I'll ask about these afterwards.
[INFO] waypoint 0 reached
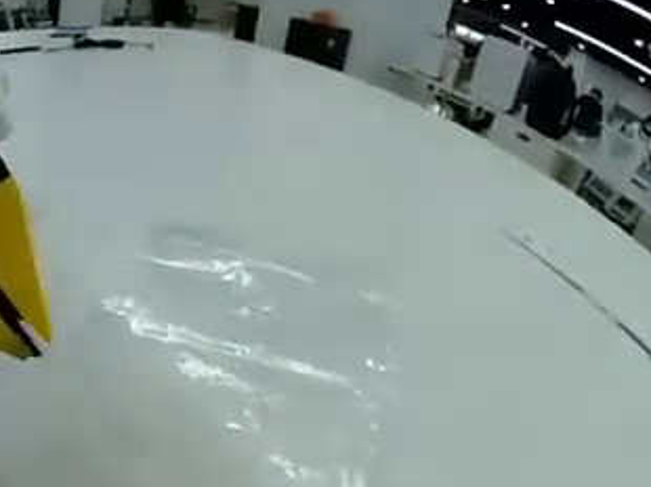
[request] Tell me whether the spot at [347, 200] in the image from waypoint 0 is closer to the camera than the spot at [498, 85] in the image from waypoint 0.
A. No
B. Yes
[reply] B.
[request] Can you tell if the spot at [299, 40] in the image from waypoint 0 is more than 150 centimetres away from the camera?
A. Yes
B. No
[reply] A.
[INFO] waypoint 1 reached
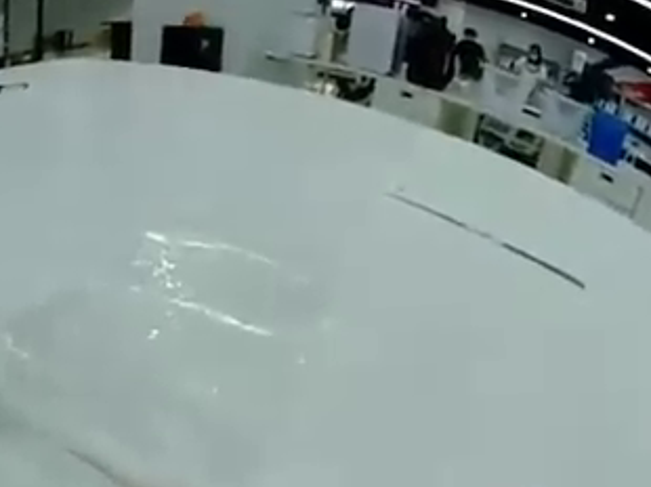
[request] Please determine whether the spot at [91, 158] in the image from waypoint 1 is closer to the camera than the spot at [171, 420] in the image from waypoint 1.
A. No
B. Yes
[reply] A.
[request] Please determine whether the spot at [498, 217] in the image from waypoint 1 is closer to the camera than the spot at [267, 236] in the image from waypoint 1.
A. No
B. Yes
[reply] A.
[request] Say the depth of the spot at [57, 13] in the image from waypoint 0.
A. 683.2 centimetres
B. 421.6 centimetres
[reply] B.
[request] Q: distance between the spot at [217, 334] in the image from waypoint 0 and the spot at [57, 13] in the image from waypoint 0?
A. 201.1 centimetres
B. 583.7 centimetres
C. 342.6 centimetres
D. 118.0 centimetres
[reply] B.
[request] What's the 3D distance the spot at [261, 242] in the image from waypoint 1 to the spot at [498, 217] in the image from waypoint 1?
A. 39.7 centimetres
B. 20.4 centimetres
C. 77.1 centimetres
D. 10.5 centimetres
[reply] A.
